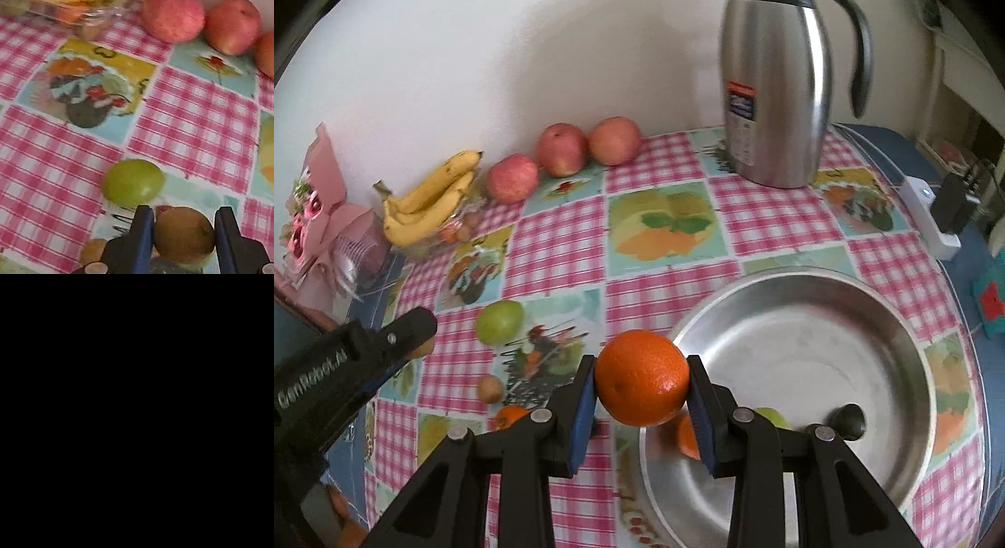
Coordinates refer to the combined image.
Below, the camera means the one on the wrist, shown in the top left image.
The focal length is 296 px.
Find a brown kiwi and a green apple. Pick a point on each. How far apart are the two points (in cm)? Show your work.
Brown kiwi: at (184, 234), depth ≈ 11.4 cm
Green apple: at (133, 181), depth ≈ 22.3 cm
Difference in the image plane ≈ 3.8 cm
Depth difference = 22.3 - 11.4 = 10.9 cm
Distance = sqrt(difference in the image plane^2 + depth difference^2) = sqrt(3.8^2 + 10.9^2) = 11.5 cm
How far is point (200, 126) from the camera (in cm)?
30.9
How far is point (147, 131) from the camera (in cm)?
28.9
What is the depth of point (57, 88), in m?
0.280
